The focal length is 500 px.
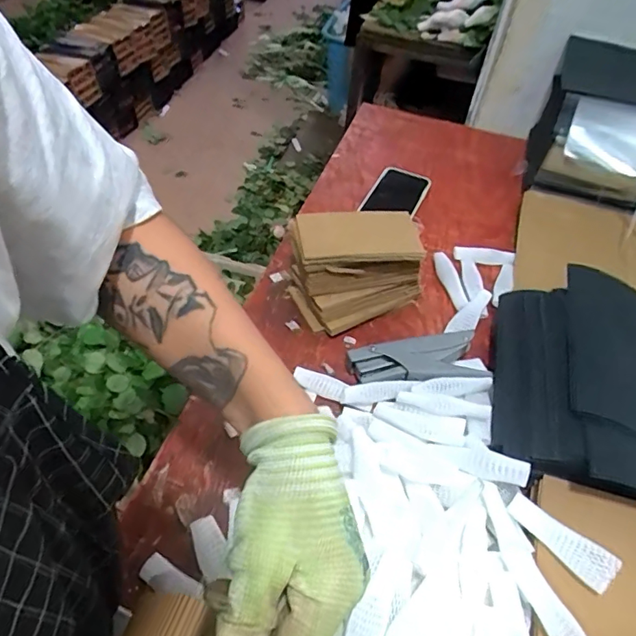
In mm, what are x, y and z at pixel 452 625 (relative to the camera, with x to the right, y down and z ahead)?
(99, 227, 371)

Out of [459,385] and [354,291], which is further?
[354,291]

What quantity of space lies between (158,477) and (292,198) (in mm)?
1687

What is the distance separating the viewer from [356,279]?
585mm

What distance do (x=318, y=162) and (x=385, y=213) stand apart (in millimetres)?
1722

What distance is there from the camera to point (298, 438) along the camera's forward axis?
0.266 meters

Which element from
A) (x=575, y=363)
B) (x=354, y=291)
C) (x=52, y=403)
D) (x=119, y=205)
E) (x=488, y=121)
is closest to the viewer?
(x=52, y=403)

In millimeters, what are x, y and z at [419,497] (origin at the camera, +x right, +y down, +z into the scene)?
(87, 154, 430)

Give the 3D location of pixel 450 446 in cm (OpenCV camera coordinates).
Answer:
(12.5, 12.1, 47.3)

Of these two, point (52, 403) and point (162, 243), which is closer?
point (52, 403)

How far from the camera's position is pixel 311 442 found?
0.270 m

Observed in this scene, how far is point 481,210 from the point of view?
2.609 ft

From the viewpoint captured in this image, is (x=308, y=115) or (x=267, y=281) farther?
(x=308, y=115)

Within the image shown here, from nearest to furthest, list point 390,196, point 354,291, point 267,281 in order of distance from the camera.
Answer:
1. point 354,291
2. point 267,281
3. point 390,196

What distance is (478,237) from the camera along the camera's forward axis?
0.784 meters

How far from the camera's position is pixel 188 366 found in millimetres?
308

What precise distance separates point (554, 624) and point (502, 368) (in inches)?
9.59

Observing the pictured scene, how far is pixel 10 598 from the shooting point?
7.55 inches

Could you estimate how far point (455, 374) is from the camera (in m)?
0.535

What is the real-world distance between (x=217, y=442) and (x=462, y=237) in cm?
50.6

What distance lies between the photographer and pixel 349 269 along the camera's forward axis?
579mm

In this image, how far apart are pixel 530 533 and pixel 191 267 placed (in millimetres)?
358

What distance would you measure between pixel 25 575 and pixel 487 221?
29.20 inches
